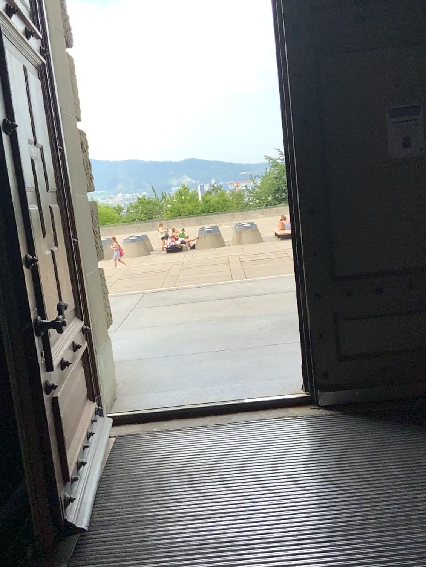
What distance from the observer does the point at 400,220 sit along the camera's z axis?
3.66 m

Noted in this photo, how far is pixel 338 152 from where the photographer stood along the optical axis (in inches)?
142

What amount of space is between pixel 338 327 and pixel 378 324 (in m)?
0.24

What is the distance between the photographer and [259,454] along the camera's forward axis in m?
3.22

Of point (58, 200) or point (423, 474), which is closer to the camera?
point (423, 474)

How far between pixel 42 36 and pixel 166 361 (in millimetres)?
2648

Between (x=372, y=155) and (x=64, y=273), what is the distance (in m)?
1.92

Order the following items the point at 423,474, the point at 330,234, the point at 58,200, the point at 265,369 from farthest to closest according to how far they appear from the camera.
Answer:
the point at 265,369 → the point at 330,234 → the point at 58,200 → the point at 423,474

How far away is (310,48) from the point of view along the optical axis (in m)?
3.50

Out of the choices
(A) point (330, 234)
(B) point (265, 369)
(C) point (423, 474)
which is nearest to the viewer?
(C) point (423, 474)

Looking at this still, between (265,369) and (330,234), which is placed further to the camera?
(265,369)

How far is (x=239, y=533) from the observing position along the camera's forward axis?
2.49 m

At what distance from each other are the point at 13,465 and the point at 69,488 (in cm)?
64

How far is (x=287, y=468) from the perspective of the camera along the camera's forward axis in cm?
302

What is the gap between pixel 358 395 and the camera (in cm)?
379

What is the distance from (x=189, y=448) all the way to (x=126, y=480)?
44 cm

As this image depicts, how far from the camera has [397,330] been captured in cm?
376

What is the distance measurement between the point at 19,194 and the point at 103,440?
1.73m

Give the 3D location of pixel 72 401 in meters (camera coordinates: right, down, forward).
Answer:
(-0.72, 0.61, 3.10)

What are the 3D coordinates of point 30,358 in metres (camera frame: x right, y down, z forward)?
(-0.71, 0.29, 2.34)

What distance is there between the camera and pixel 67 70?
399cm

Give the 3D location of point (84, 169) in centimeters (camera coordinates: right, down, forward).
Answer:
(-87, -78, 410)
